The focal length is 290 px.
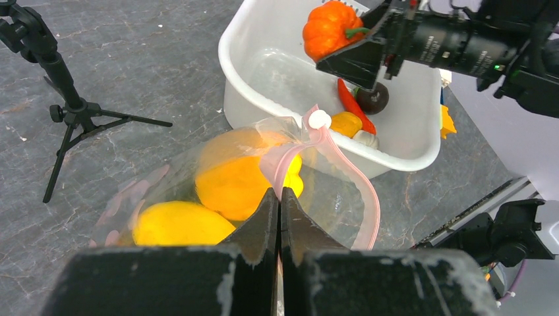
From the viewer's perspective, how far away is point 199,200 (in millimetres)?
242

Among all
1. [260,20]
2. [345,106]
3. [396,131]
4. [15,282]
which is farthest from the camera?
[345,106]

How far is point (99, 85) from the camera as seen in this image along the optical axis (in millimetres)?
436

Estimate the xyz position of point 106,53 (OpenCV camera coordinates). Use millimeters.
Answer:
(-291, -173, 462)

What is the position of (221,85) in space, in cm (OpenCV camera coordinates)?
(-11.2, -13.0, 50.8)

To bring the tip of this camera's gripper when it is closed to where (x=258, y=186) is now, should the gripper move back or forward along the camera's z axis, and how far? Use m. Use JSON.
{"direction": "forward", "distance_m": 0.075}

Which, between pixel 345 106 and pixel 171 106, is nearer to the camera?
pixel 171 106

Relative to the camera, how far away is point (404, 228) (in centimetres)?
51.2

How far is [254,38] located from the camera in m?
0.491

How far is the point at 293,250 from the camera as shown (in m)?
0.073

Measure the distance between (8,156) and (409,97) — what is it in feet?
2.032

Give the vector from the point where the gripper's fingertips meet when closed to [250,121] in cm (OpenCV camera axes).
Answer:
(-4.7, -7.3, 26.2)

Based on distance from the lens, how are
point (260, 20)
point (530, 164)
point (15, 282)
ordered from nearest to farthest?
point (15, 282) → point (260, 20) → point (530, 164)

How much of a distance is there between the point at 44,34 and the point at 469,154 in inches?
30.00

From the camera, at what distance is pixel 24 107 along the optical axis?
389mm

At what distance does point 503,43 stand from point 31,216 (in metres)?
0.566

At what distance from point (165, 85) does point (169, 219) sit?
0.316 m

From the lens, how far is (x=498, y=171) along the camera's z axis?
66.5 cm

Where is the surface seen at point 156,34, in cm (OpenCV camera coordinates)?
(-22.9, -22.4, 50.8)

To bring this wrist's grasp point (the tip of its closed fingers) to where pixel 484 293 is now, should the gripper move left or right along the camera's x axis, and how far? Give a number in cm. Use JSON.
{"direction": "right", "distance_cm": 2.4}

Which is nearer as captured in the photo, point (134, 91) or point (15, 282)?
point (15, 282)

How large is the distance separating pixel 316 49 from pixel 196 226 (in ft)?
0.824

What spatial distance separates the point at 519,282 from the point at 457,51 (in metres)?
0.504

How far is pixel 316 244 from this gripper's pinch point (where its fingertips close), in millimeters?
72

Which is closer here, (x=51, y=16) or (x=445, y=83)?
(x=51, y=16)

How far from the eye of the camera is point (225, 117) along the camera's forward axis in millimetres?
485

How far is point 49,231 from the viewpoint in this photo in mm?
343
